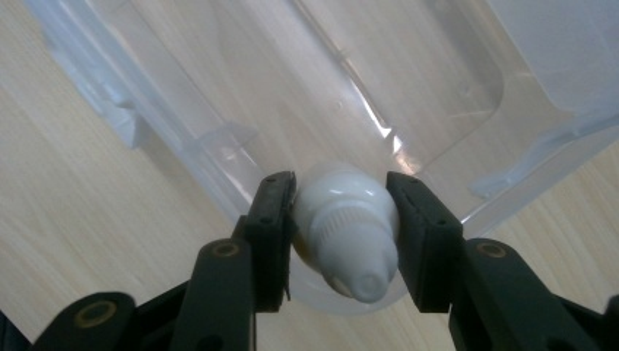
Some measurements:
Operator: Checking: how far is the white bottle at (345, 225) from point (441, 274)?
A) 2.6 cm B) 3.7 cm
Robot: A
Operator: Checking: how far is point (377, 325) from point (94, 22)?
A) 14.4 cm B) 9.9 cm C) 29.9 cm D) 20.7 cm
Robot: C
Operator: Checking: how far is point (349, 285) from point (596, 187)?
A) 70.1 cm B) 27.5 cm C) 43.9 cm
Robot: B
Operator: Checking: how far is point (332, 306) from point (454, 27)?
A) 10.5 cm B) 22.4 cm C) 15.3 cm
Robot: B
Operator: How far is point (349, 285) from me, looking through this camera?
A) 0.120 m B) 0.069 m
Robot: B
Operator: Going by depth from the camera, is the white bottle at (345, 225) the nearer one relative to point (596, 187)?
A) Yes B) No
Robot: A
